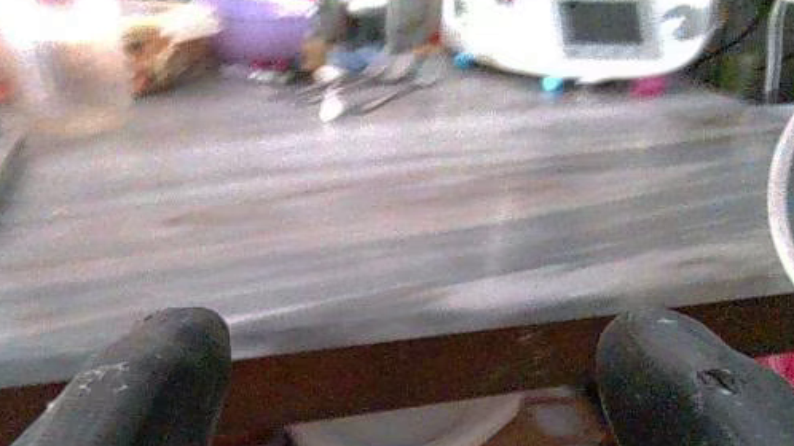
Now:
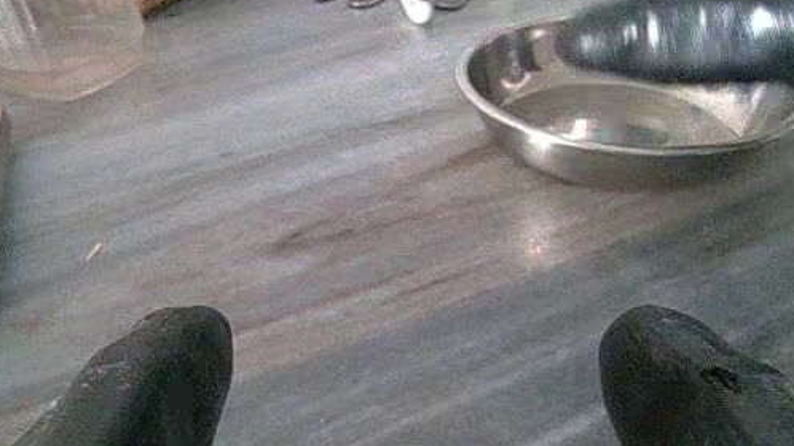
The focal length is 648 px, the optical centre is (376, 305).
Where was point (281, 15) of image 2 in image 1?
[238, 104]
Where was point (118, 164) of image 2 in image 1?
[88, 174]
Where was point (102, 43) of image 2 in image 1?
[102, 104]
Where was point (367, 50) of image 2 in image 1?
[284, 130]
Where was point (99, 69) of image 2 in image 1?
[97, 120]
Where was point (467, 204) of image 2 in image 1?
[291, 215]
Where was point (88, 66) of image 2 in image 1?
[89, 117]
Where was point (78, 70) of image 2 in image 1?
[82, 119]
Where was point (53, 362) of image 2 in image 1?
[10, 258]
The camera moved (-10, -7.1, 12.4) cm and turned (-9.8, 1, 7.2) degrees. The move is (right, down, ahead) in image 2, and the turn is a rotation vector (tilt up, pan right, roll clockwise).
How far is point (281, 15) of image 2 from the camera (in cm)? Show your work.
In image 1: (238, 104)
Lens distortion: small
With the camera's turn undone = (238, 104) rotated by (9.8, -1, -7.2) degrees = (183, -5)
Disparity in x = 183 − 281 = -98 px
Pixels from centre = 183 − 376 = -193 px
Depth = (focal length × move right − pixels from centre × move ahead) / disparity = (648 × (-10) − (-193) × 12.4) / (-98) = (-6480 − (-2393.2)) / (-98) = -4086.8 / (-98) = 41.7 cm
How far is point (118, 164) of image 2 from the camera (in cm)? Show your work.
In image 1: (88, 174)
Lens distortion: small
With the camera's turn undone = (88, 174) rotated by (9.8, -1, -7.2) degrees = (38, 93)
Disparity in x = 38 − 118 = -80 px
Pixels from centre = 38 − 376 = -338 px
Depth = (focal length × move right − pixels from centre × move ahead) / disparity = (648 × (-10) − (-338) × 12.4) / (-80) = (-6480 − (-4191.2)) / (-80) = -2288.8 / (-80) = 28.6 cm
